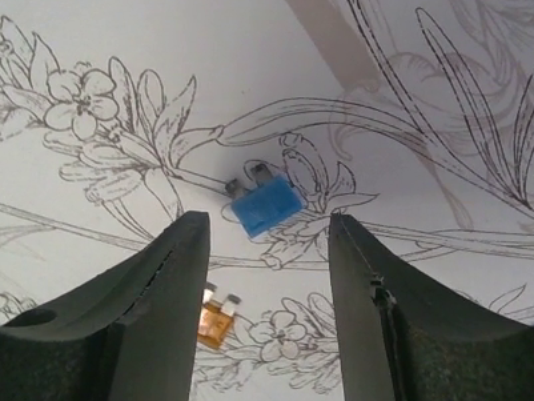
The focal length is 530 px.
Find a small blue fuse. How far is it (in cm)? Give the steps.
Location: (261, 208)
Opposite edges: (236, 214), (287, 182)
Span in pixels = √((287 - 236)² + (214 - 182)²) = 60 px
Physical span ≈ 1.8 cm
Distance from the camera = focal length × physical span / span in pixels = 530 × 1.8 / 60 = 15.9 cm
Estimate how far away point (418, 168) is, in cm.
15.8
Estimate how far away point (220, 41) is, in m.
0.144
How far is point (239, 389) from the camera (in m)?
0.190
